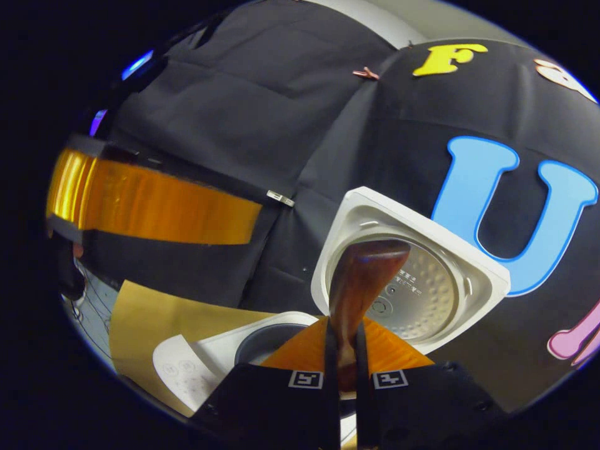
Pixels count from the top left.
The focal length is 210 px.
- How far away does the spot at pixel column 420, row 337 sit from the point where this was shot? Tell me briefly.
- About 0.200 metres from the camera.
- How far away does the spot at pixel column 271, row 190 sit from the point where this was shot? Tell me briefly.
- About 0.760 metres from the camera.
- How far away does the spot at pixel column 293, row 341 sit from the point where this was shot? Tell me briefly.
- About 0.100 metres from the camera.
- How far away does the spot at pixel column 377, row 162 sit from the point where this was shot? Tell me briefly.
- About 0.581 metres from the camera.
